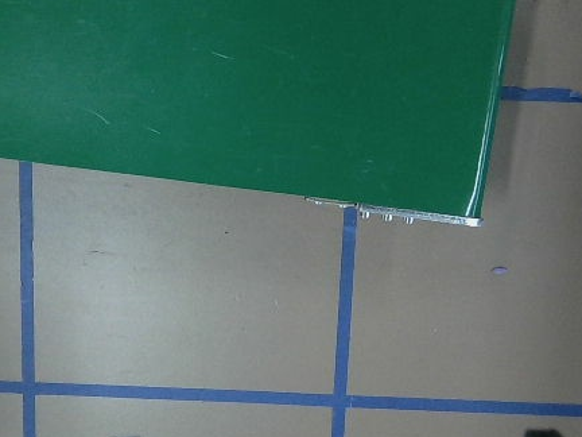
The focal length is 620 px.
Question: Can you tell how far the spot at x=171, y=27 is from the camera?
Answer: Approx. 38.5cm

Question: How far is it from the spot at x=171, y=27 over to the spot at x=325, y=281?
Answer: Approx. 21.6cm

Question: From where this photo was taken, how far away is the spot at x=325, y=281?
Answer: Approx. 47.9cm

